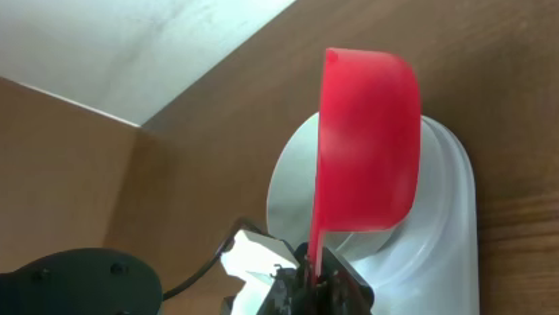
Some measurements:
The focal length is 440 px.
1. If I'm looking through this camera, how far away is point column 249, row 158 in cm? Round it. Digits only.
60
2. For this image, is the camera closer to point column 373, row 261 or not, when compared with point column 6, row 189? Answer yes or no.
Yes.
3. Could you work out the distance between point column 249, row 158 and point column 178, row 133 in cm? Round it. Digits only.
31
